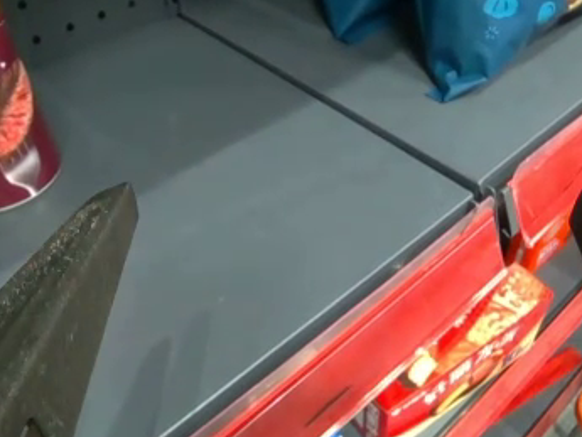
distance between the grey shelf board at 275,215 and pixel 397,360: 8.7 cm
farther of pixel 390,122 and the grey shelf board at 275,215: pixel 390,122
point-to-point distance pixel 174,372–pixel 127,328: 2.9 cm
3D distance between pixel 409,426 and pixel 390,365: 34.2 cm
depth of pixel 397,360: 24.7 cm
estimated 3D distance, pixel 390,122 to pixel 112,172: 15.0 cm
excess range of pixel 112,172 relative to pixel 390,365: 3.8 cm
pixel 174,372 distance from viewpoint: 20.3 cm
